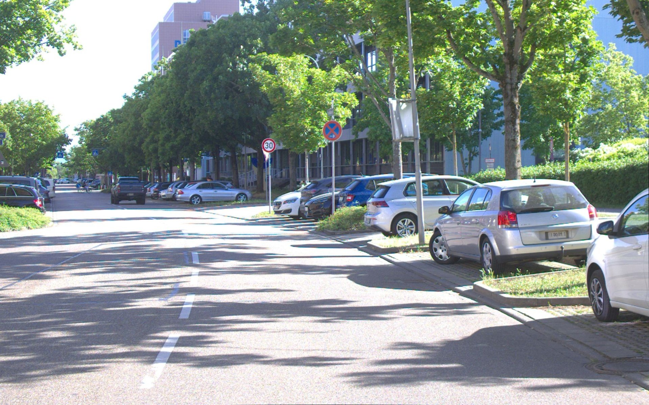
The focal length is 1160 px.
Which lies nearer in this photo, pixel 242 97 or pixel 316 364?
pixel 316 364

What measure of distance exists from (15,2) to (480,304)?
2573 centimetres

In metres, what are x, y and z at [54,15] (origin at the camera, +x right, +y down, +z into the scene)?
(-8.38, -5.69, 36.24)

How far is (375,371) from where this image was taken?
955 centimetres

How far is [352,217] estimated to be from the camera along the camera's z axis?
32.6 metres

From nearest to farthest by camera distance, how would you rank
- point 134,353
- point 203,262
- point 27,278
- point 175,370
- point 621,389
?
point 621,389 → point 175,370 → point 134,353 → point 27,278 → point 203,262

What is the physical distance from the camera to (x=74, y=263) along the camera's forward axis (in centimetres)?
2158

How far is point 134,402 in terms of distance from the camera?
802cm

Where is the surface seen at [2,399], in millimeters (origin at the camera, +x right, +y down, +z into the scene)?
(-2290, 1429, 8286)

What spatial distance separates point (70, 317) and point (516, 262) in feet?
23.6

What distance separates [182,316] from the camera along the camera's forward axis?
13160mm

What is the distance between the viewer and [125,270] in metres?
19.6

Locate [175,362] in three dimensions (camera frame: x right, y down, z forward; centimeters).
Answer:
(-125, 139, 985)

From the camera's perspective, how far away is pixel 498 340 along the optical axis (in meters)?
11.5

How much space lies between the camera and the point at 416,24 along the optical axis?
24885 mm

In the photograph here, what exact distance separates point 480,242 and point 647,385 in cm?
996

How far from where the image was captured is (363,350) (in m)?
10.6

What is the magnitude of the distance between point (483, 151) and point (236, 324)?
181 ft

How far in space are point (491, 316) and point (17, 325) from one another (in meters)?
5.36

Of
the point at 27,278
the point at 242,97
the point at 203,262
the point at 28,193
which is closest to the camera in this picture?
the point at 27,278

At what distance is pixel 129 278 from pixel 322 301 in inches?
182

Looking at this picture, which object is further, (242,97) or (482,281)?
(242,97)

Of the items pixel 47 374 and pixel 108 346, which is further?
pixel 108 346
